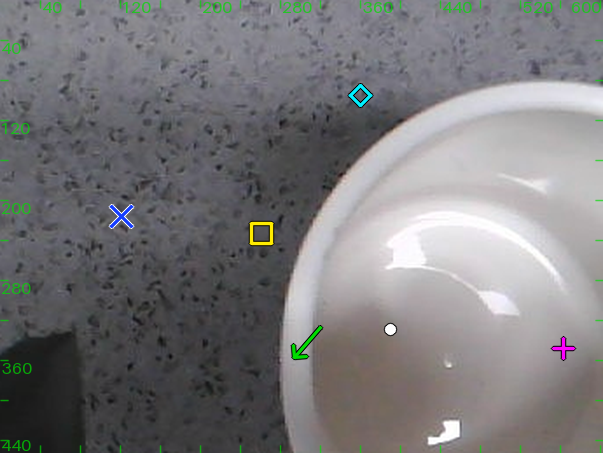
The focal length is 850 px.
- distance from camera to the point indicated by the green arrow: 0.137 m
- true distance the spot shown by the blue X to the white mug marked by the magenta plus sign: 0.119 m
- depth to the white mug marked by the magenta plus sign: 0.223 m
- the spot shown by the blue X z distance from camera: 0.221 m
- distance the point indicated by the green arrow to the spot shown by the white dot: 0.088 m
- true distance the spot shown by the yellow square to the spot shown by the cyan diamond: 0.046 m
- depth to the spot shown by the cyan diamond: 0.230 m
